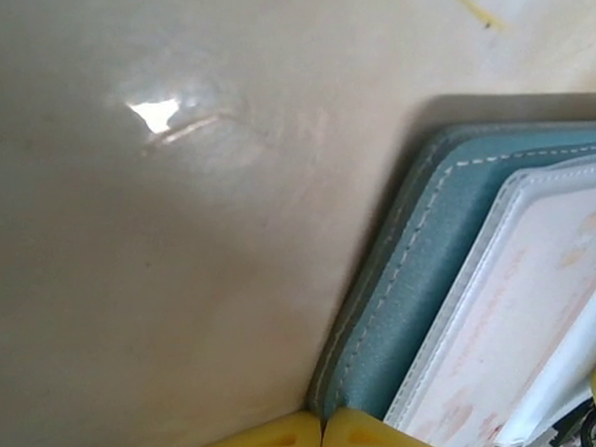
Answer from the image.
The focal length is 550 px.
Question: Check whether the spot at 60,117 lies at a greater depth than the spot at 444,192.
A) Yes
B) No
Answer: B

Question: Is the distance from the camera to the spot at 493,220 smaller than the distance from the camera to the spot at 457,436?
A) No
B) Yes
Answer: B

Question: Quick one: how much further out is the spot at 435,415 than the spot at 442,272?
A) 85 millimeters
B) 16 millimeters
C) 49 millimeters
D) 28 millimeters
Answer: D

Question: I want to know how far the spot at 255,319 is from the camera.
A) 33 millimeters
B) 113 millimeters
C) 61 millimeters
Answer: C

Question: The spot at 442,272 and the spot at 435,415: distance?
A) 41 millimeters
B) 66 millimeters
Answer: A

